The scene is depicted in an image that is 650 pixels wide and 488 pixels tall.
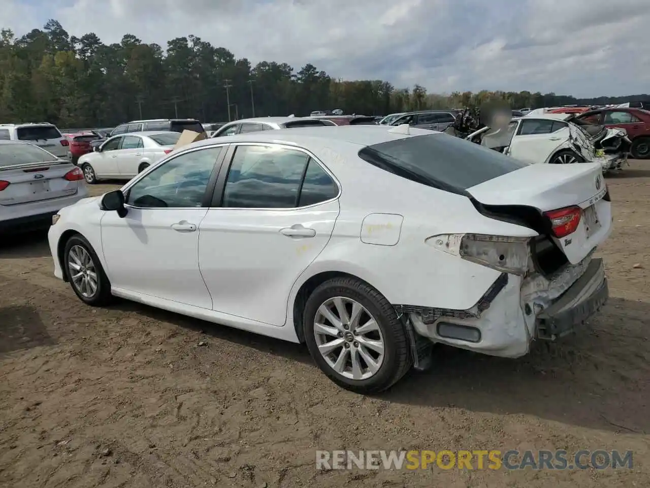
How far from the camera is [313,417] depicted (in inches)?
128

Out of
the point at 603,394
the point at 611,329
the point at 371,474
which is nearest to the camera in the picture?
the point at 371,474

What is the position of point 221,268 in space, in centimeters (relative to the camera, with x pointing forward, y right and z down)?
(395, -76, 18)

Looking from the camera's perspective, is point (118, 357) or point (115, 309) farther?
point (115, 309)

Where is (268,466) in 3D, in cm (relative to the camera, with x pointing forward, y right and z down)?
(283, -29, 116)

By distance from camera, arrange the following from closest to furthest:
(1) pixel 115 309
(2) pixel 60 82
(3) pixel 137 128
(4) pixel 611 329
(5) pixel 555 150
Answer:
(4) pixel 611 329 → (1) pixel 115 309 → (5) pixel 555 150 → (3) pixel 137 128 → (2) pixel 60 82

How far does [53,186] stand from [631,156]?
17.1 meters

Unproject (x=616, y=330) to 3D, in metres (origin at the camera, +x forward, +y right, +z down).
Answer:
(4.16, 2.24, 0.66)

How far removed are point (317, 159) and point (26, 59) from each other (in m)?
90.8

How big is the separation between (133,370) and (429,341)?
2.19m

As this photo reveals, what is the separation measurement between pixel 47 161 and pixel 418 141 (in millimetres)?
6574

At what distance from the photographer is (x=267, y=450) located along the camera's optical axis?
9.74 ft

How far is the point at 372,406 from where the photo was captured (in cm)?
333

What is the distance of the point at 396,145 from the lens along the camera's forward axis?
3.71 m

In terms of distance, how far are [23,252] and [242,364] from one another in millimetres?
5326

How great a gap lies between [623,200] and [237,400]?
9236 mm

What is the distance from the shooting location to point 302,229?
11.4 ft

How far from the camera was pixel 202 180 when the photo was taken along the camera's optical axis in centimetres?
419

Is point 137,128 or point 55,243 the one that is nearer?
point 55,243

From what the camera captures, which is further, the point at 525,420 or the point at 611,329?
the point at 611,329

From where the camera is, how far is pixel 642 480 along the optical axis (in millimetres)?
2570

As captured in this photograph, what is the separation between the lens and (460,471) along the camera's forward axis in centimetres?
272

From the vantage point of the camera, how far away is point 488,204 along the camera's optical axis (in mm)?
2998
